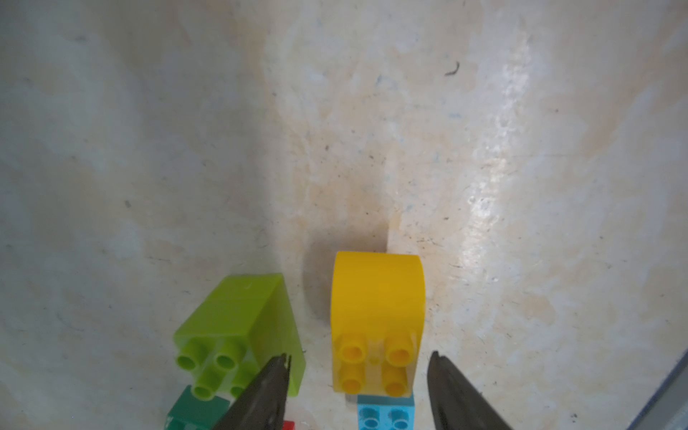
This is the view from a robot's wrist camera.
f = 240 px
Operator: what correction lines the end effector up with the dark green brick at (194, 411)? horizontal and vertical
(in millimetres) A rough figure will do.
Robot: Left: 103 millimetres and down: 81 millimetres.
Operator: How far must the jaws travel forward to reach the level of the blue brick at (385, 415)? (in millimetres) A rough figure will do.
Robot: 12 millimetres.
Operator: Under 10 millimetres from my fingertips to the yellow lego brick at (375, 320)?
Robot: No.
Operator: how far the lime brick at (238, 327) from gripper fingers
(in millimetres) A rough figure will do.
Robot: 46 millimetres.
Operator: Lateral offset, tool tip to the blue brick at (385, 415)? (in millimetres) A rough figure will do.
Robot: Right: 17 millimetres.
